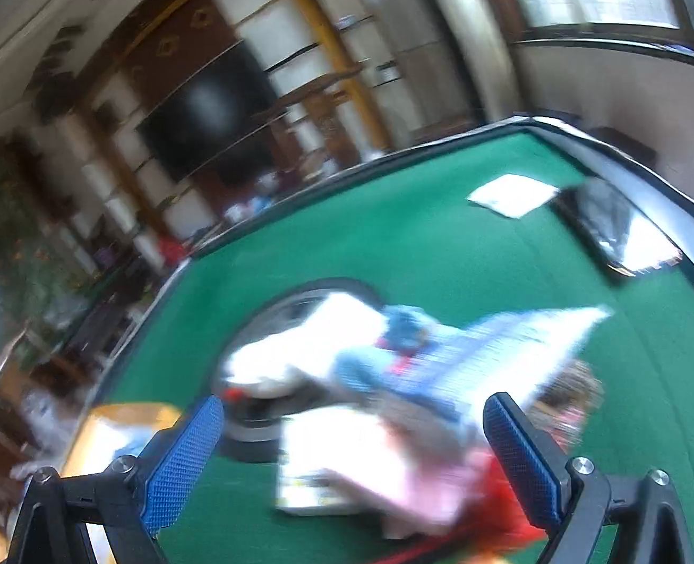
**Question:** Is the camera closer to point (154, 462) than to point (610, 195)? Yes or no?
**Answer:** Yes

**Question:** Depth estimate for point (602, 396), please. (Unit: centimetres) Leave out the unit.
**Answer:** 13.9

**Question:** Guess how far point (168, 542) is from the lens. (Unit: centimetres) Leave out the unit.
**Answer:** 18.0

**Question:** Depth-wise, point (247, 71) or point (110, 247): which comes first?
**Answer:** point (247, 71)

**Question:** Give me the range from the camera to point (248, 167). (Unit: centimetres) Leave out the unit.
**Answer:** 241.0

